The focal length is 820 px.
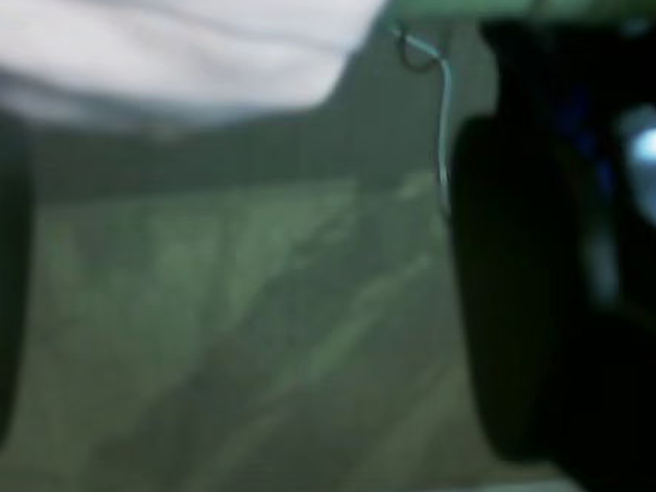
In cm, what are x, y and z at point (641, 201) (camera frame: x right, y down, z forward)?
(5.9, -0.9, 16.3)

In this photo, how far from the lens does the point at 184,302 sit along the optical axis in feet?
3.500

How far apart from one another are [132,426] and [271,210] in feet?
1.388

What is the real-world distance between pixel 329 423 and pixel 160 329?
0.336m

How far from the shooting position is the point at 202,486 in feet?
4.299

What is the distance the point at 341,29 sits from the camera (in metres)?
0.094

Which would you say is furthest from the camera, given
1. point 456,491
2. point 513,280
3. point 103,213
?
point 456,491

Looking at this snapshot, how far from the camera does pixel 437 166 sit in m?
1.023

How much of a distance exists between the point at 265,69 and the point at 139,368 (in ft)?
3.526

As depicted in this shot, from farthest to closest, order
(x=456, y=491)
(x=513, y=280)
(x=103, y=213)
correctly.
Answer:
(x=456, y=491) → (x=103, y=213) → (x=513, y=280)

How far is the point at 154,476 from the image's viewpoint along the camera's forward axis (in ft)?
4.166

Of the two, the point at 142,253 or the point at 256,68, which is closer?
the point at 256,68

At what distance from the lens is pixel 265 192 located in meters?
0.990

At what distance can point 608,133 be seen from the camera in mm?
159

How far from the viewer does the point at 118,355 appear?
1.098m

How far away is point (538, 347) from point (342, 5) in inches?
1.67

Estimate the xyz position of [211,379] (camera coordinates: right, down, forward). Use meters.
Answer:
(-0.170, 0.190, 1.164)

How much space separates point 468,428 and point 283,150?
2.037 ft

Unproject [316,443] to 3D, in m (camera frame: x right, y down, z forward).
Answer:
(-0.023, 0.310, 1.296)

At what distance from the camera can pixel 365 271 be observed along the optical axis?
1.101 metres

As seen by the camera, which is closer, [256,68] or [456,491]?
[256,68]

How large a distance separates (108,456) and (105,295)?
320 millimetres
